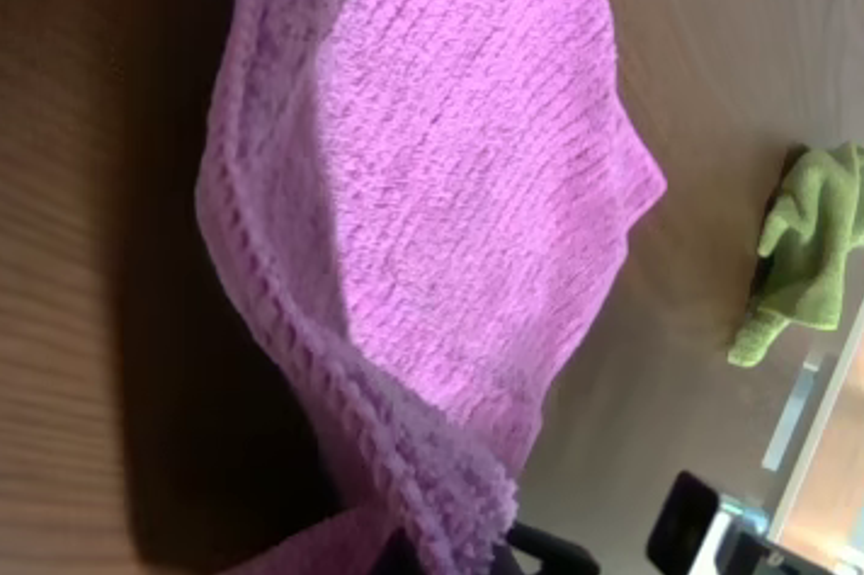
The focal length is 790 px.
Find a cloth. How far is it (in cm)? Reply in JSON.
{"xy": [836, 209], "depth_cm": 55.4}
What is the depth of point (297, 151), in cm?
20.5
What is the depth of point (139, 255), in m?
0.183
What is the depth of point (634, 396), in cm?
48.9
